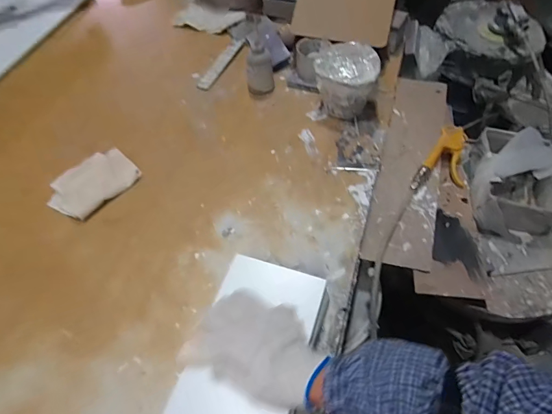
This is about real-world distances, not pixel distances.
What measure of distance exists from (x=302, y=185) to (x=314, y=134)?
0.144 meters

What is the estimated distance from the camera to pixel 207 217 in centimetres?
69.5

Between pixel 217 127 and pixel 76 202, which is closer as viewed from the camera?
pixel 76 202

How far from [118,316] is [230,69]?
2.066 ft

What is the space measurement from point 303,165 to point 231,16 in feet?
1.878

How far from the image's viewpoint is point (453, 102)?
1.178m

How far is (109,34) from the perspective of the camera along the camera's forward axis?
1.012 m

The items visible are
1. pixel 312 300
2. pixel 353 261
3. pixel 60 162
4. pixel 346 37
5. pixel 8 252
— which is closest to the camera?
pixel 312 300

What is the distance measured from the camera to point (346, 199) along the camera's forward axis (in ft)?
2.293

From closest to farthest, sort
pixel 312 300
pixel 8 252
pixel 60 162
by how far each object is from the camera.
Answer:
pixel 312 300
pixel 8 252
pixel 60 162

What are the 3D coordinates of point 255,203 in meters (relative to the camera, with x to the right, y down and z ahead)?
(-0.037, -0.007, 0.705)

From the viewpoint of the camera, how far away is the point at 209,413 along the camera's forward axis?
45.7 centimetres

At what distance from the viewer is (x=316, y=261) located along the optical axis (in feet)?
2.065

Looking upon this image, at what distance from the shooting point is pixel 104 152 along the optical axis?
0.784m

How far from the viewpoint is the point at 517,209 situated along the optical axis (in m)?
0.662

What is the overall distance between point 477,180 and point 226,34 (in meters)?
0.740

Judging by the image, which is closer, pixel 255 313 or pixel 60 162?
pixel 255 313

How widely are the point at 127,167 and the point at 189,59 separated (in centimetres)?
35.1

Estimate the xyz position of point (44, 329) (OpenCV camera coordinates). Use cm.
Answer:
(-36.1, 19.2, 60.3)

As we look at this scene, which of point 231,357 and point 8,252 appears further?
point 8,252

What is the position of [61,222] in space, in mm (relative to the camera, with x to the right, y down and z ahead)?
(-393, 28, 710)

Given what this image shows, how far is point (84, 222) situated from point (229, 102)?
407 millimetres

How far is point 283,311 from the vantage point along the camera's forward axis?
0.497 metres
